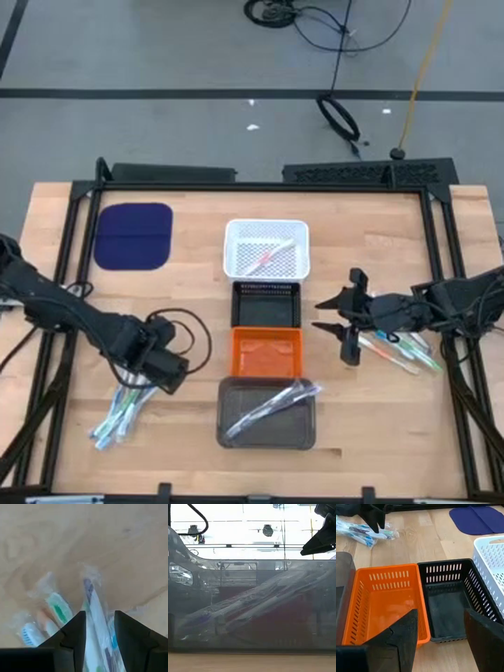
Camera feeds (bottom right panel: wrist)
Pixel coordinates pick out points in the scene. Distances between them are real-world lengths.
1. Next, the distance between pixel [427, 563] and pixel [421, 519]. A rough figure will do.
roughly 12 inches
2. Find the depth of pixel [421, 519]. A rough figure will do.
roughly 20 inches
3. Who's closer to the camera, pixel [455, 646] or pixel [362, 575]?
pixel [455, 646]
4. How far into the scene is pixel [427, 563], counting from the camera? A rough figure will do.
roughly 11 inches
